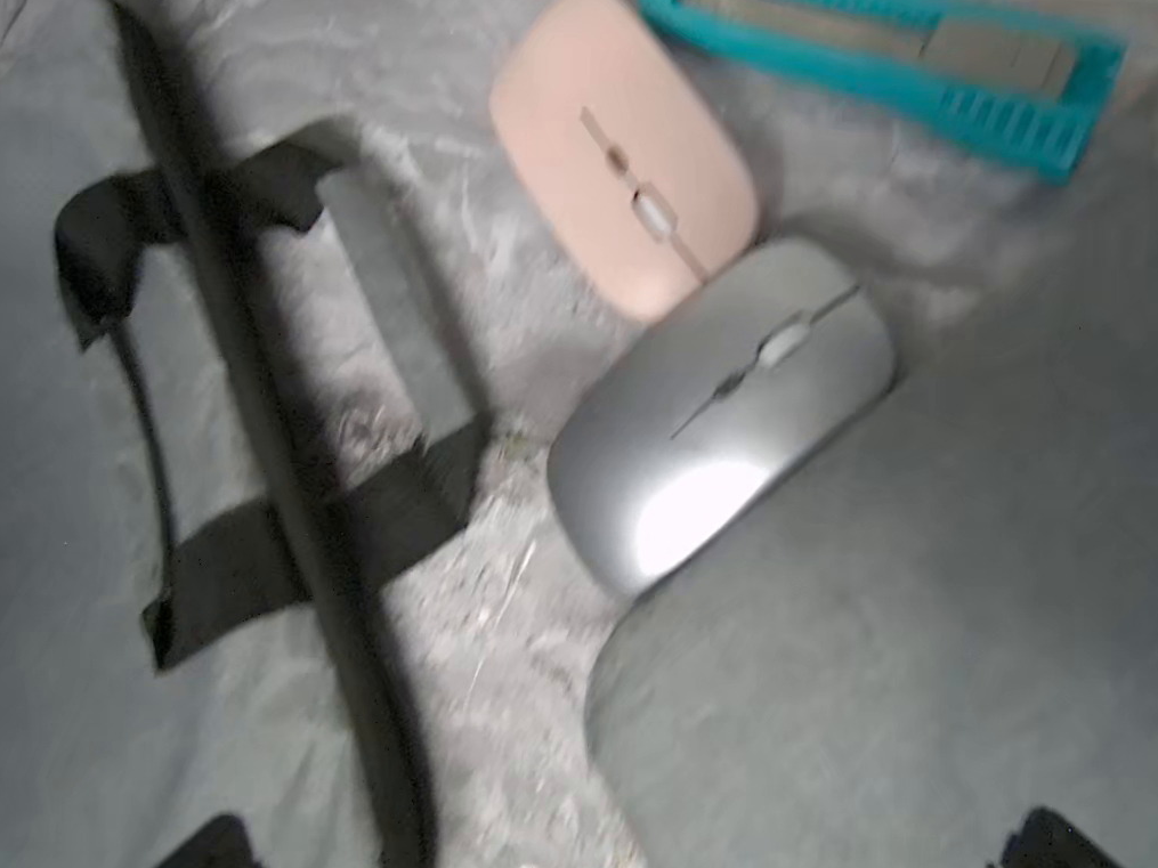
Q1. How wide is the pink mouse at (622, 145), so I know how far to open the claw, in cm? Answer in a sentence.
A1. Measured across, the pink mouse at (622, 145) comes to 5.5 cm.

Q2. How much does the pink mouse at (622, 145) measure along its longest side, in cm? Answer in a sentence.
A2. At full length, the pink mouse at (622, 145) measures close to 9.2 cm.

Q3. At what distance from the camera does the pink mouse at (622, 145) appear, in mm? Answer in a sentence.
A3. From the lens, the pink mouse at (622, 145) is about 215 mm away.

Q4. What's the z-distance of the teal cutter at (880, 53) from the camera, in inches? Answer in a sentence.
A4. From the lens, the teal cutter at (880, 53) is about 7.9 in away.

